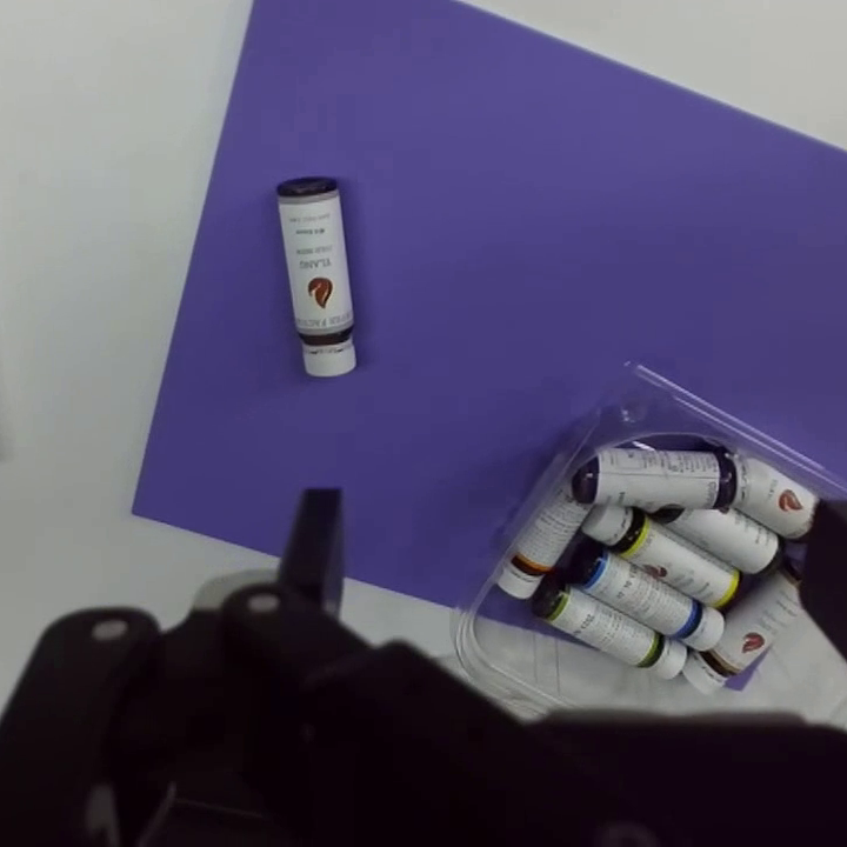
<question>If the robot picked up the small white vial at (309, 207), would it need to carry it left or right to reach the labelled white tube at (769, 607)?</question>
<answer>Right.</answer>
<question>is the small white vial down or up from the labelled white tube in the frame</question>
<answer>Up.</answer>
<question>Is the small white vial over 4 centimetres wide? Answer yes or no.</question>
<answer>No.</answer>
